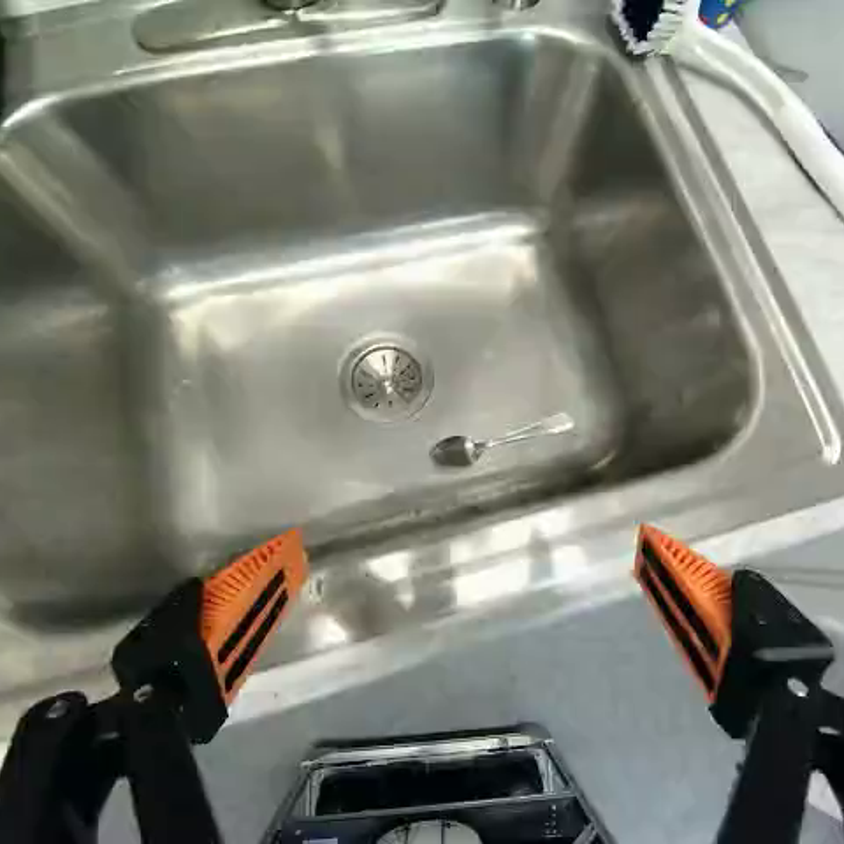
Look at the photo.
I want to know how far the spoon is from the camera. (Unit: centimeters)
approximately 47.9 centimeters
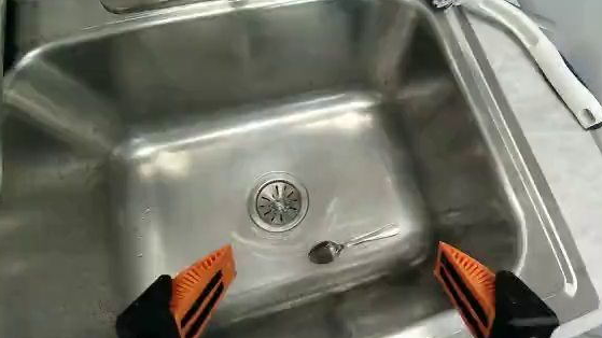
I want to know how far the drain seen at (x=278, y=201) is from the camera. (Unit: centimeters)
approximately 47.1 centimeters
